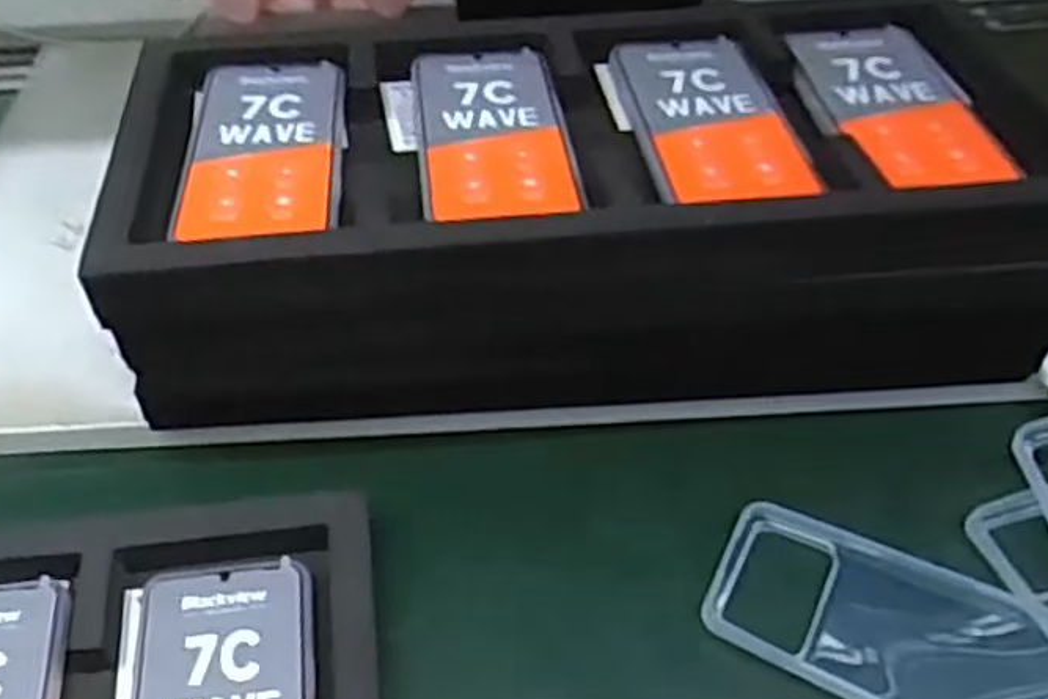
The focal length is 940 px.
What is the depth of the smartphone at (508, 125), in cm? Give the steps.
Edges: (495, 52), (495, 219)
Real span parallel to the image plane ≈ 8.9 cm
Span in pixels = 219 - 52 = 167 px
Depth = focal length * real span / span in pixels = 940 * 8.9 / 167 = 50.1 cm
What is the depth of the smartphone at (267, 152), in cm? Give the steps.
Edges: (256, 65), (256, 237)
Real span parallel to the image plane ≈ 9.1 cm
Span in pixels = 237 - 65 = 172 px
Depth = focal length * real span / span in pixels = 940 * 9.1 / 172 = 49.7 cm
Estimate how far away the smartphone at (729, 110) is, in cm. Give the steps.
Edges: (612, 50), (824, 190)
Real span parallel to the image plane ≈ 13.6 cm
Span in pixels = sqrt((824 - 612)^2 + (190 - 50)^2) = 254 px
Depth = focal length * real span / span in pixels = 940 * 13.6 / 254 = 50.3 cm
